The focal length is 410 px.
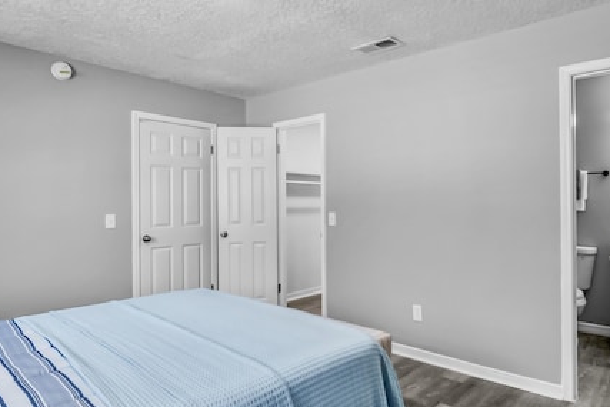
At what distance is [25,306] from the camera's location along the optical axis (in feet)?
9.58

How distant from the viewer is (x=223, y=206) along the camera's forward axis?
4045 millimetres

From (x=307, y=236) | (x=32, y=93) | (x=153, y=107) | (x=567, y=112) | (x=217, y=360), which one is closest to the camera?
(x=217, y=360)

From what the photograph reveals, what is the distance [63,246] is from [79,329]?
5.24 feet

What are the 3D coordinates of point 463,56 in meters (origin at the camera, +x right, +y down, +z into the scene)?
(1.14, -1.05, 2.97)

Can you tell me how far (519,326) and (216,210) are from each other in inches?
110

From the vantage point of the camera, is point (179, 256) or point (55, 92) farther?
point (179, 256)

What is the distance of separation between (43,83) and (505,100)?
332cm

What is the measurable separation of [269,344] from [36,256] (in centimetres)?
234

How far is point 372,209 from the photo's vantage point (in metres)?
3.48

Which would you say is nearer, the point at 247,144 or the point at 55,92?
the point at 55,92

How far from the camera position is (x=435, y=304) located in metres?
3.11

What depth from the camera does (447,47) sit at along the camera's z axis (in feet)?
10.00

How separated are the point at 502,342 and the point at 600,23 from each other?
207 cm

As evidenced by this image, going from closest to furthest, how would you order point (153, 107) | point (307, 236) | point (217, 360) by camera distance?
1. point (217, 360)
2. point (153, 107)
3. point (307, 236)

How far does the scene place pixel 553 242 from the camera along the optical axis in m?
2.58

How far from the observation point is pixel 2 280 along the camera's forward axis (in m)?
2.82

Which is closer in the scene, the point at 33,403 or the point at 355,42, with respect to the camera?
the point at 33,403

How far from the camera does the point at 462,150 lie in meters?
2.99

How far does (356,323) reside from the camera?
3581 millimetres

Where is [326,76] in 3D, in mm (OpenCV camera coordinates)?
(194, -1153, 3744)

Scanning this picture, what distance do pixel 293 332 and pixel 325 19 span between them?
1.90 meters

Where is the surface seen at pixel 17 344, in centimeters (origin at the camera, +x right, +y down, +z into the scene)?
(-116, 57, 161)
